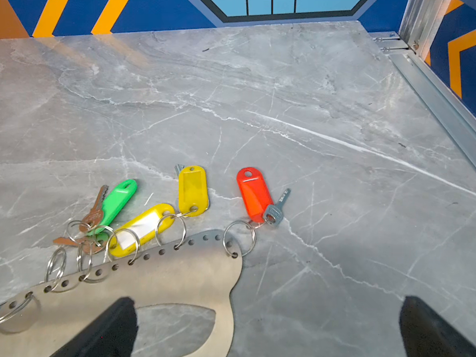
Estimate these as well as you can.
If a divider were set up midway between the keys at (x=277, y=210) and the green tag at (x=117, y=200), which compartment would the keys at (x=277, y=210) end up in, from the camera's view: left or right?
right
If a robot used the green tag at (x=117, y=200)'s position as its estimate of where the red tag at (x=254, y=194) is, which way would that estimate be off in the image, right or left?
left
